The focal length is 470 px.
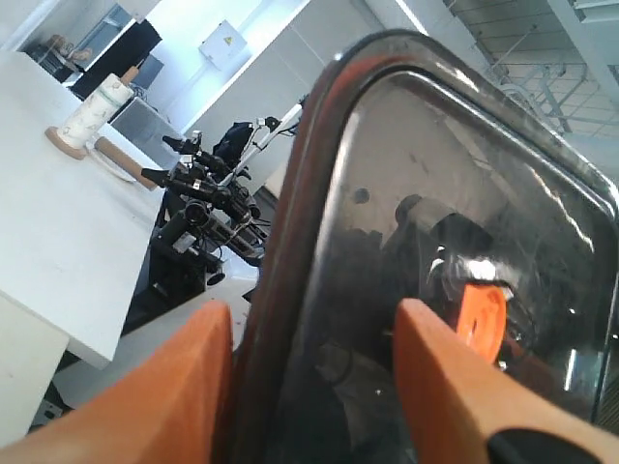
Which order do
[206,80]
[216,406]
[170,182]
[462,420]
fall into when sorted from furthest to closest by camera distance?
[206,80] → [170,182] → [216,406] → [462,420]

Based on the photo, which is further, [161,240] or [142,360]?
[142,360]

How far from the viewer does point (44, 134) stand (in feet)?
4.623

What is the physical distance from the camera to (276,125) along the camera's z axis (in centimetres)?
172.6

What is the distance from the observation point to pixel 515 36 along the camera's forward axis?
4.446 m

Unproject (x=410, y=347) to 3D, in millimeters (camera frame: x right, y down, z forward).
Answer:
(22, 30, 105)

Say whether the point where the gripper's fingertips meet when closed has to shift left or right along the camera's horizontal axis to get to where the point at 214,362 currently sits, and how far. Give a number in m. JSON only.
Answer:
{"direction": "left", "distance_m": 0.022}

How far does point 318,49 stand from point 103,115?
460.9cm

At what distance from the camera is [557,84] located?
453.8cm

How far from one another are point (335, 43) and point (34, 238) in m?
5.235

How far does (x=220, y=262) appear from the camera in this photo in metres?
1.718

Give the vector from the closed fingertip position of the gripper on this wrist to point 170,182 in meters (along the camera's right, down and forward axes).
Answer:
(-0.395, -0.111, 1.240)

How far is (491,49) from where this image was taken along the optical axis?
4926 millimetres

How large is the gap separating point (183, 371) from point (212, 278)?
1.666m

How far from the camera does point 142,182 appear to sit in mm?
1681

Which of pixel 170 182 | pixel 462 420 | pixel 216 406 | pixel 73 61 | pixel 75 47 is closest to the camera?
pixel 462 420

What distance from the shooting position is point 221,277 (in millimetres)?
1691

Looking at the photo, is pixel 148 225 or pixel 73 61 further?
pixel 73 61

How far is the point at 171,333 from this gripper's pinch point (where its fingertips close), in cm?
160.0

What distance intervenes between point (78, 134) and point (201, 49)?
4578mm

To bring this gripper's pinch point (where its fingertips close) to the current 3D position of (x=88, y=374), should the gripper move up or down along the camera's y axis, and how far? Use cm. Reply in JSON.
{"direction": "down", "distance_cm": 48.3}

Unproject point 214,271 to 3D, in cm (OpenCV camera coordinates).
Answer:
(-34.2, 22.2, 172.2)

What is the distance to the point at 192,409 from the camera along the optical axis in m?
0.087

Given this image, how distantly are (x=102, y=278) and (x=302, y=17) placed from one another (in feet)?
17.143

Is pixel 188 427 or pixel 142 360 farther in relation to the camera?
pixel 142 360

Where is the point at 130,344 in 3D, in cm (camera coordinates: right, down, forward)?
(-58.4, 44.1, 156.9)

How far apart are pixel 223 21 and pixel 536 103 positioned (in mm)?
3573
